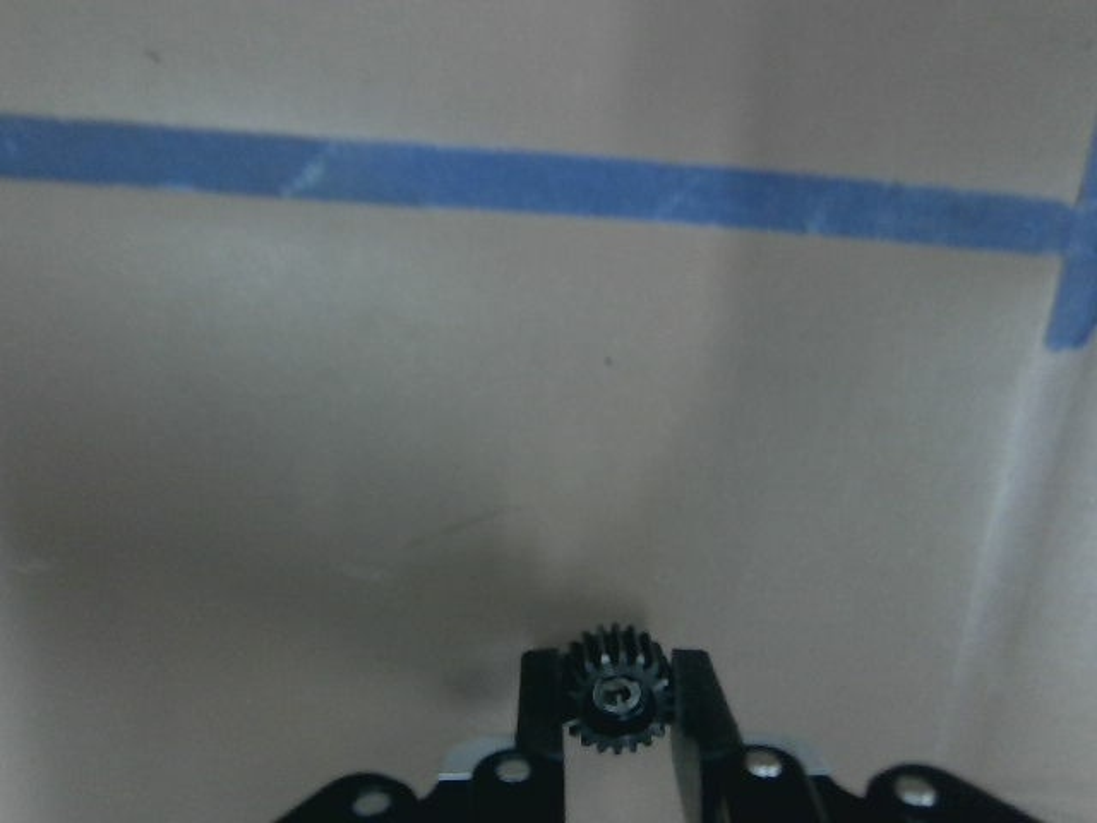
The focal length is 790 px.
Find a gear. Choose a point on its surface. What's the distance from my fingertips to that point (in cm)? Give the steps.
Where the fingertips would meet: pixel (614, 699), depth ≈ 16.0 cm
Gear: pixel (614, 669), depth ≈ 14.6 cm
Ahead = object depth - fingertip depth = 14.6 - 16.0 = -1.4 cm
Right of the fingertips ≈ -0.1 cm
Down from the fingertips ≈ -1.1 cm
Distance = √(ahead² + right² + down²) = √((-1.4)² + (-0.1)² + (-1.1)²) = 1.8 cm
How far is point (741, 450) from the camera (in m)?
0.152
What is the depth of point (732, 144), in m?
0.137
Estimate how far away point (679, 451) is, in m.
0.152
